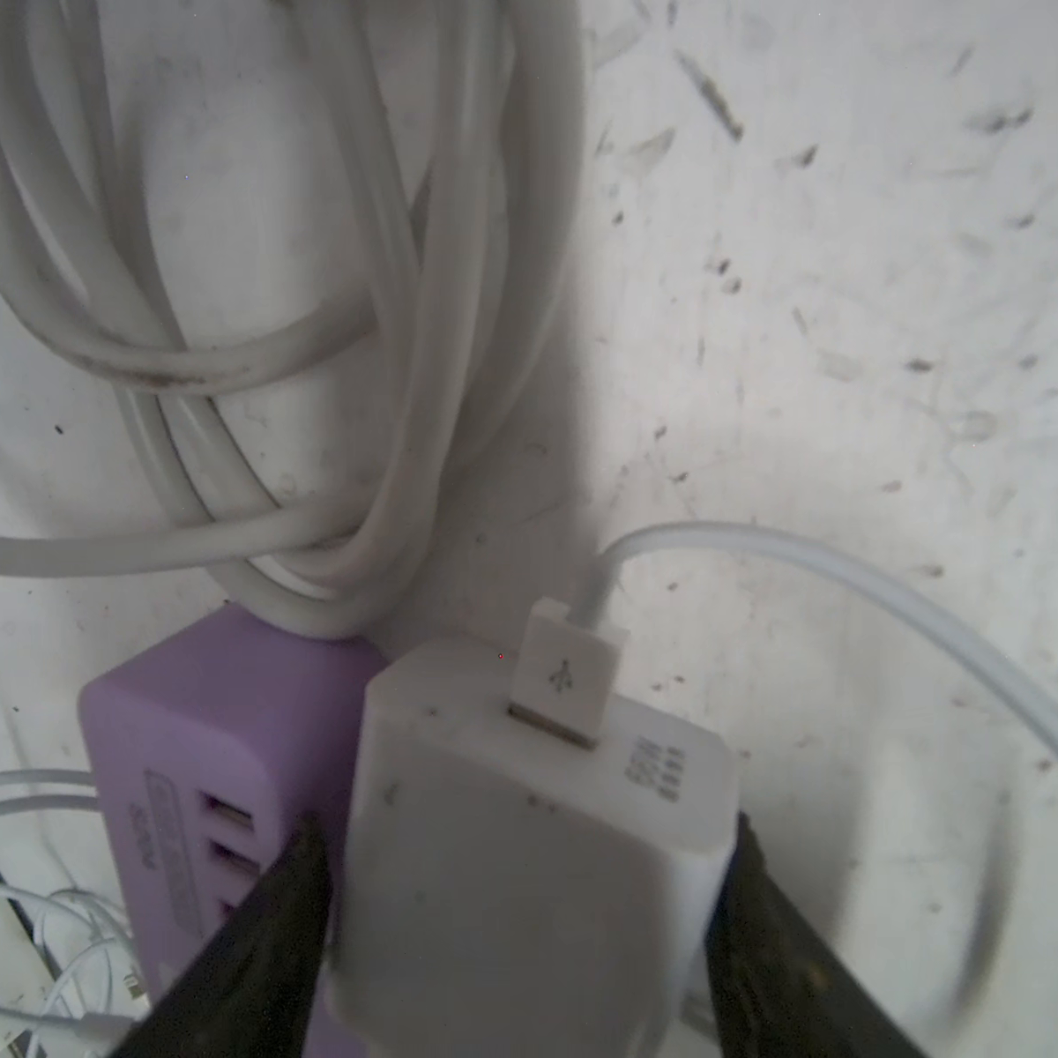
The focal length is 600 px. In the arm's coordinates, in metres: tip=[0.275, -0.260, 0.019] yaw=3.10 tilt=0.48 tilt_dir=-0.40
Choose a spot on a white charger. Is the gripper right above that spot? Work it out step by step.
White charger: at (489, 897)
Going straight down, the gripper lands at: (502, 860)
Offset right in the image ≈ 0.005 m (measured in the arm's xy plane; from this camera angle, the point appears left of the landing spot)
Offset up in the image ≈ 0.009 m (measured in the arm's xy plane; from this camera angle, the point appears below the landing spot)
Image right, in the arm's axes = (cos(yaw), sin(yaw)) = (cos(3.10), sin(3.10)) = (-0.999, 0.042)
Image up, in the arm's axes = (-sin(yaw), cos(yaw)) = (-0.042, -0.999)
Move = offset right × image right + offset up × image up = 0.005 × (-0.999, 0.042) + 0.009 × (-0.042, -0.999) = (-0.005, -0.009) m
Goal = tip + move = (0.275, -0.260) + (-0.005, -0.009) = (0.270, -0.269) m
Distance to move = √((-0.005)² + (-0.009)²) = 0.010 m
Lined up (within 0.02 m)? 0.010 < 0.02, so yes
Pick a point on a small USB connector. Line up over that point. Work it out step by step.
Small USB connector: at (566, 673)
Going straight down, the gripper lands at: (502, 860)
Offset right in the image ≈ 0.010 m
Offset up in the image ≈ 0.034 m
Image right, in the arm's axes = (cos(yaw), sin(yaw)) = (cos(3.10), sin(3.10)) = (-0.999, 0.042)
Image up, in the arm's axes = (-sin(yaw), cos(yaw)) = (-0.042, -0.999)
Move = offset right × image right + offset up × image up = 0.010 × (-0.999, 0.042) + 0.034 × (-0.042, -0.999) = (-0.011, -0.034) m
Goal = tip + move = (0.275, -0.260) + (-0.011, -0.034) = (0.264, -0.294) m
Distance to move = √((-0.011)² + (-0.034)²) = 0.036 m
Lined up already (within 0.02 m)? 0.036 ≥ 0.02, so no
